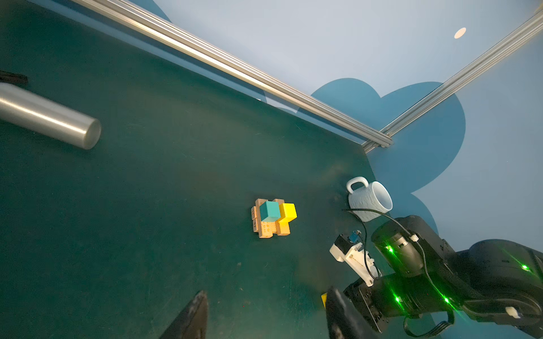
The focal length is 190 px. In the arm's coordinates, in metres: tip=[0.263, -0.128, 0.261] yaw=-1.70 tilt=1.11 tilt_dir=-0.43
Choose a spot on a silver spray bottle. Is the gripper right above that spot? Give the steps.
Silver spray bottle: pixel (49, 117)
Going straight down, the gripper lands at: (178, 310)
Gap right in the image: about -0.215 m
Gap up in the image: about 0.206 m
Image right, in the arm's axes = (cos(yaw), sin(yaw)) = (cos(-1.70), sin(-1.70)) = (-0.129, -0.992)
Image up, in the arm's axes = (-sin(yaw), cos(yaw)) = (0.992, -0.129)
Move = gap right * image right + gap up * image up = -0.215 * (-0.129, -0.992) + 0.206 * (0.992, -0.129) = (0.232, 0.187) m
New position = tip + move = (0.263, -0.128) + (0.232, 0.187) = (0.495, 0.059) m
Distance to move = sqrt(0.232^2 + 0.187^2) = 0.298 m
Lined up (within 0.02 m)? 0.298 >= 0.02, so no
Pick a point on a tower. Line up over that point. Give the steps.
Tower: pixel (271, 219)
Going straight down, the gripper lands at: (178, 310)
Gap right in the image: about 0.134 m
Gap up in the image: about 0.141 m
Image right, in the arm's axes = (cos(yaw), sin(yaw)) = (cos(-1.70), sin(-1.70)) = (-0.129, -0.992)
Image up, in the arm's axes = (-sin(yaw), cos(yaw)) = (0.992, -0.129)
Move = gap right * image right + gap up * image up = 0.134 * (-0.129, -0.992) + 0.141 * (0.992, -0.129) = (0.123, -0.151) m
New position = tip + move = (0.263, -0.128) + (0.123, -0.151) = (0.386, -0.279) m
Distance to move = sqrt(0.123^2 + (-0.151)^2) = 0.195 m
Lined up already (within 0.02 m)? 0.195 >= 0.02, so no
